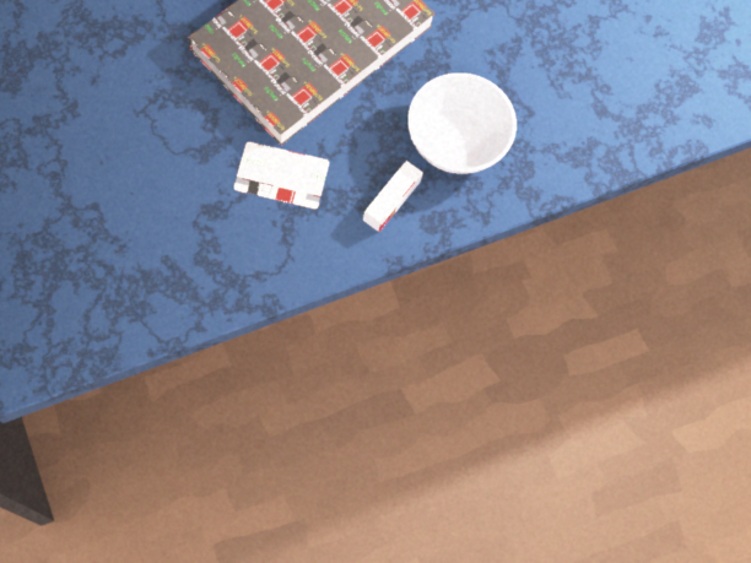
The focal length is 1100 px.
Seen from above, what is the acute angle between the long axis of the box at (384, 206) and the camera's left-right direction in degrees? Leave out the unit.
53
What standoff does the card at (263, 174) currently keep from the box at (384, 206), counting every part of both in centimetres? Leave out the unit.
4.7
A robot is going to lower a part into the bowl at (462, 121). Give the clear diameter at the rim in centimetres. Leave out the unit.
10.0
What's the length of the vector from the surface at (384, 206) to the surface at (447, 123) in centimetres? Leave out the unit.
12.4
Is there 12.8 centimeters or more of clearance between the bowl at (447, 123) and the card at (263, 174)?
No
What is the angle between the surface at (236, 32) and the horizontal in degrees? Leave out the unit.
0
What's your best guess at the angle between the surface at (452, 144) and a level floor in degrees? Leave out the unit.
0
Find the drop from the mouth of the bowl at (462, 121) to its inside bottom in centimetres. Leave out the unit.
4.0
